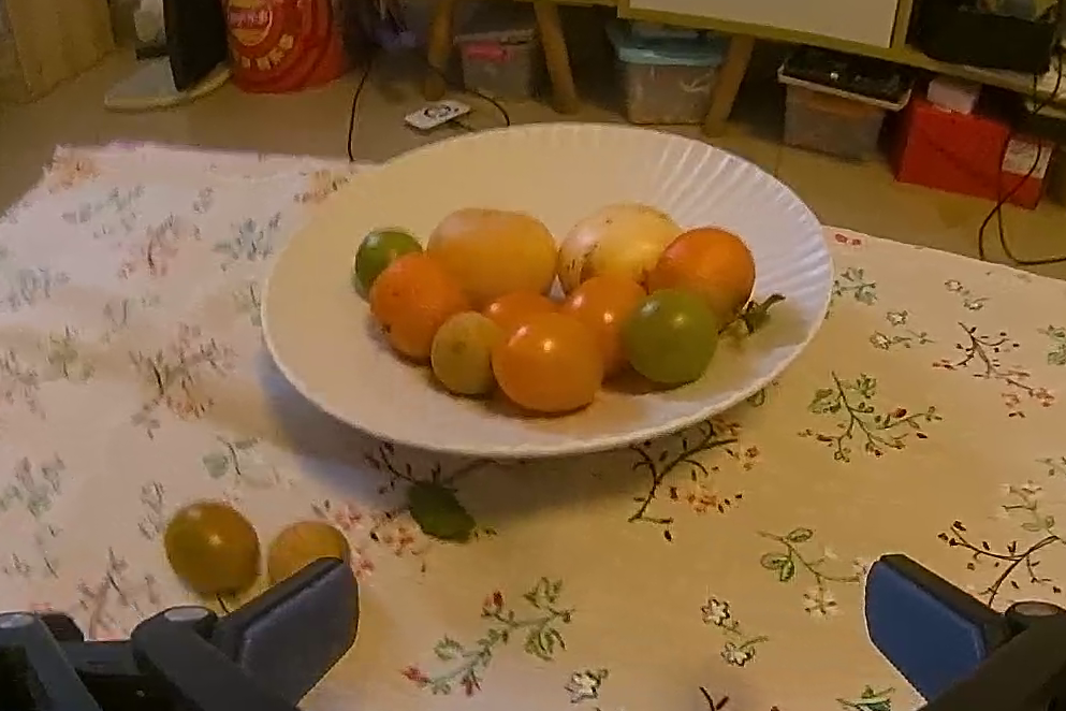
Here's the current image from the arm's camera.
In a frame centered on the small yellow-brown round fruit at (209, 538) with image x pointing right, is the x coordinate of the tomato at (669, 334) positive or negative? positive
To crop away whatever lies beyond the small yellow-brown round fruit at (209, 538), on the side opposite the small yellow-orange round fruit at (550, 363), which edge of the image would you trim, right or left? left
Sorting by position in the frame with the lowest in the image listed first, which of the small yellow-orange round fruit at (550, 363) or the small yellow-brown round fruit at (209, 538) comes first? the small yellow-brown round fruit
